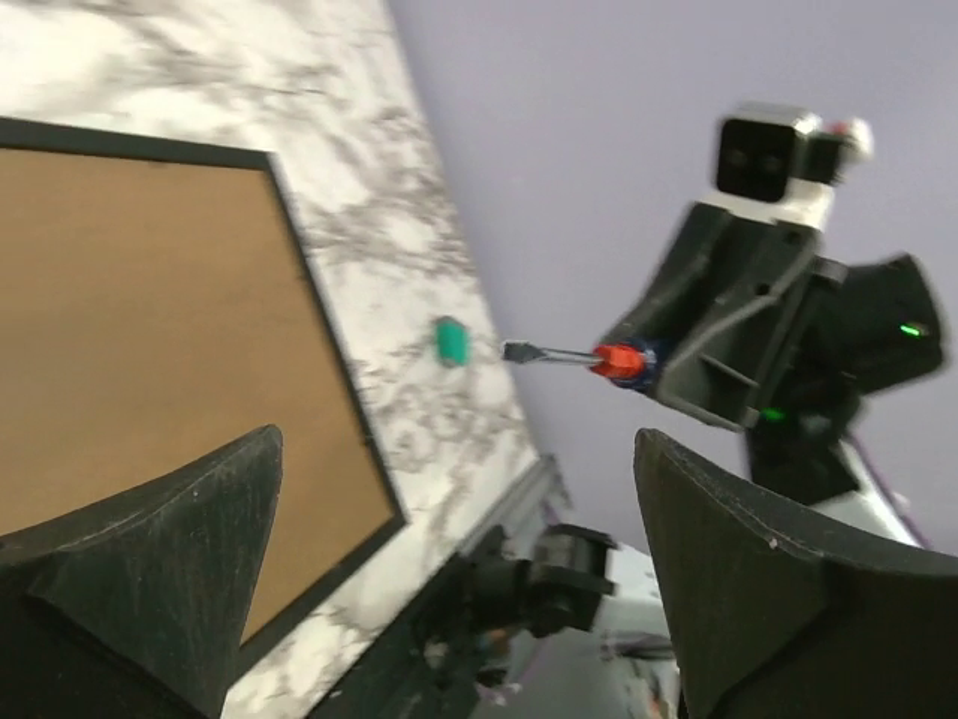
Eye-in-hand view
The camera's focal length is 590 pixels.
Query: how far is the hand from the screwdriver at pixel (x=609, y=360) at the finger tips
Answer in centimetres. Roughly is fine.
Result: 8 cm
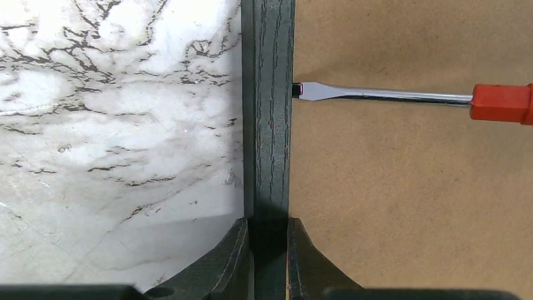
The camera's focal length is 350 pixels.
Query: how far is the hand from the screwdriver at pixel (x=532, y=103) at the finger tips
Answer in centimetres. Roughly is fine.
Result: 10 cm
